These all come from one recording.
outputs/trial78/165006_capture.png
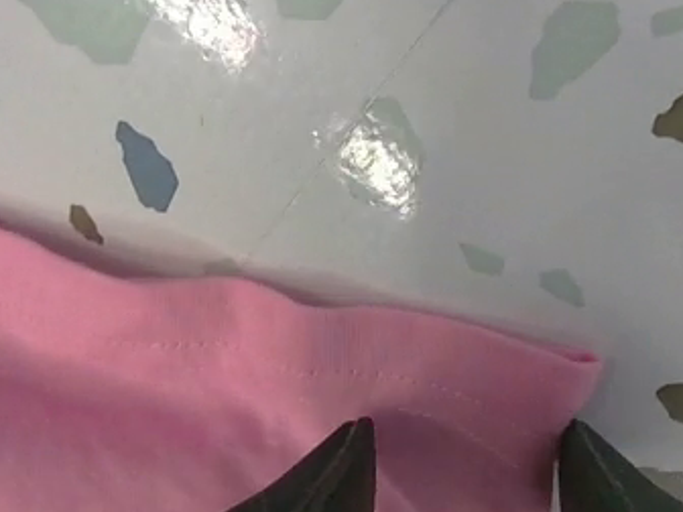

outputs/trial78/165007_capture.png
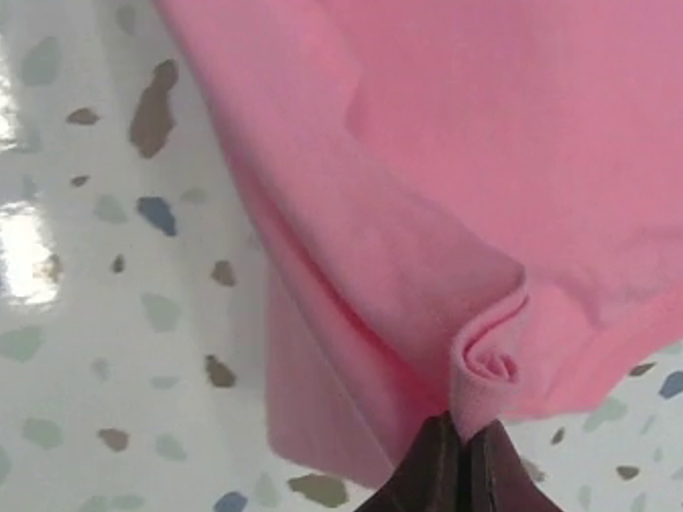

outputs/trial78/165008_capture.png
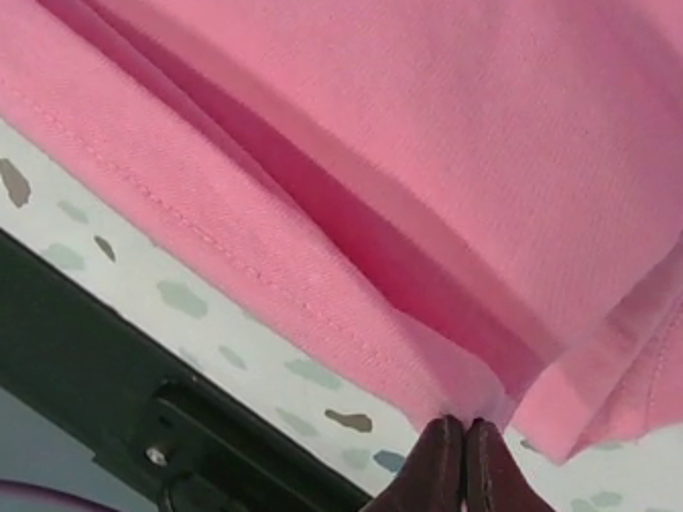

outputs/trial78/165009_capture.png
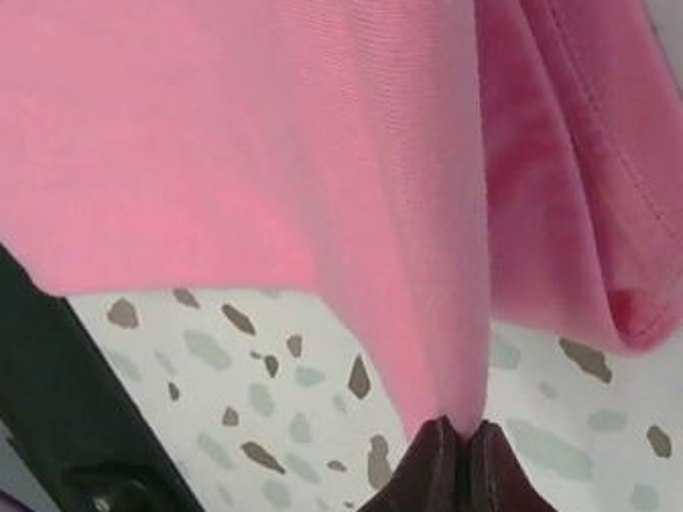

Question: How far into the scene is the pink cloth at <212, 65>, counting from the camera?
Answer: 0.200 metres.

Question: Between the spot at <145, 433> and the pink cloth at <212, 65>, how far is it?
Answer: 0.202 metres.

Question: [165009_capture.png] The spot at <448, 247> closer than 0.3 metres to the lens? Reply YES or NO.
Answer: YES.

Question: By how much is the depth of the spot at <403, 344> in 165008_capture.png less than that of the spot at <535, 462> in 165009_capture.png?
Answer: 0.070 metres.

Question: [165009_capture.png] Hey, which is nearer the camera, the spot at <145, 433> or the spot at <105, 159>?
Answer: The spot at <105, 159>.

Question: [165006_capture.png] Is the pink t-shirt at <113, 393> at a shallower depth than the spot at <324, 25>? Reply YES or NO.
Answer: NO.

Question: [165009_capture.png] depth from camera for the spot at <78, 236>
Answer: 0.264 metres.

